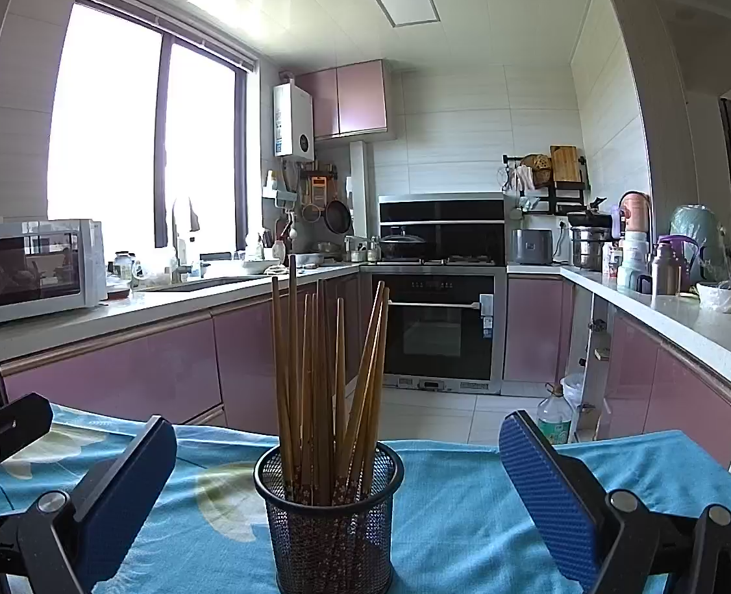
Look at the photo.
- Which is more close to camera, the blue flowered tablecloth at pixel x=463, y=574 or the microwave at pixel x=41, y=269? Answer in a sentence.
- Of the blue flowered tablecloth at pixel x=463, y=574 and the microwave at pixel x=41, y=269, nearest the camera position is the blue flowered tablecloth.
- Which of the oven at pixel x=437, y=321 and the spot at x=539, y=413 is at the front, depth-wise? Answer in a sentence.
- Between the oven at pixel x=437, y=321 and the spot at x=539, y=413, the one that comes first in depth is the spot at x=539, y=413.
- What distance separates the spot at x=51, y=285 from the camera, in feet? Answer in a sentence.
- The spot at x=51, y=285 has a depth from the camera of 2.6 ft.
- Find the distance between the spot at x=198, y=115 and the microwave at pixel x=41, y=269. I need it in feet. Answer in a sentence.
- The straight-line distance between the spot at x=198, y=115 and the microwave at pixel x=41, y=269 is 5.4 ft.
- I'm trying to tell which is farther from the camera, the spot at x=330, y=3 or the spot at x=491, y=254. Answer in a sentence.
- Of the two, the spot at x=330, y=3 and the spot at x=491, y=254, the farther is the spot at x=491, y=254.
